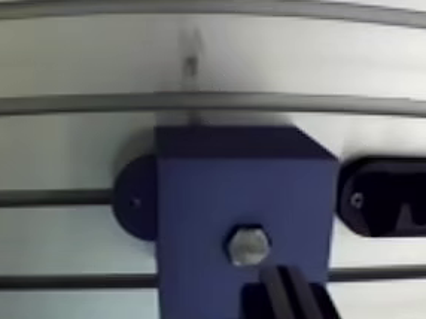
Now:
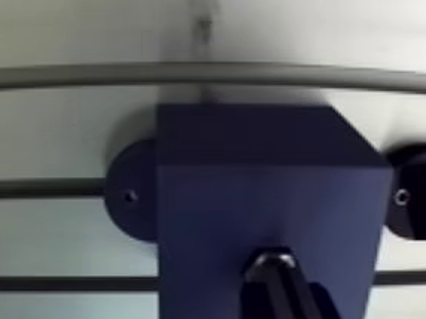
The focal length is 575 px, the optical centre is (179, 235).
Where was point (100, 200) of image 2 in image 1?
[108, 207]
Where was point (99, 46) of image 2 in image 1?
[108, 80]
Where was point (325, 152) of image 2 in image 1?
[287, 153]
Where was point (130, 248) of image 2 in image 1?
[133, 248]
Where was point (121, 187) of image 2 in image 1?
[126, 195]
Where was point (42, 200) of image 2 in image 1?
[59, 208]
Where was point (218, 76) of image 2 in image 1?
[203, 104]
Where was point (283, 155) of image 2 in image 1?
[255, 155]
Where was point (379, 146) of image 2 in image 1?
[337, 156]
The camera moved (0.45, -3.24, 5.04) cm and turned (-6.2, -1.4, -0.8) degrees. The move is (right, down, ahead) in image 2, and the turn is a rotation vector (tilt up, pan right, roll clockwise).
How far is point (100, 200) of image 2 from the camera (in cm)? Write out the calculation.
Match in image 1: (108, 207)
Lens distortion: small
Corrected for the turn = (108, 207) rotated by (6.2, 1.4, 0.8) degrees = (122, 143)
Disparity in y = 143 - 200 = -57 px
Pixels from centre = 143 - 235 = -92 px
Depth = (focal length * move down - pixels from centre * move ahead) / disparity = (575 * (-3.24) - (-92) * 5.04) / (-57) = (-1863 - (-463.68)) / (-57) = -1399.32 / (-57) = 24.5 cm
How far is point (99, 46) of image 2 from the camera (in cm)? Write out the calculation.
Match in image 1: (108, 80)
Lens distortion: too large to triangulate
Depth by eye: about 21.8 cm
